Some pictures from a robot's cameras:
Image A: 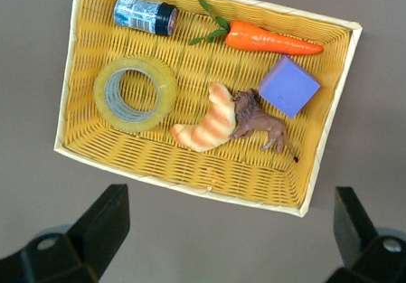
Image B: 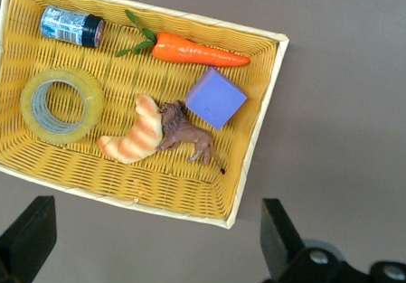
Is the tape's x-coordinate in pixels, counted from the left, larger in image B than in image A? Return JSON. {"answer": "no"}
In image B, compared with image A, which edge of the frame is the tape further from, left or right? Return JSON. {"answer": "right"}
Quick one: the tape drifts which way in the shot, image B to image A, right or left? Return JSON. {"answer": "right"}
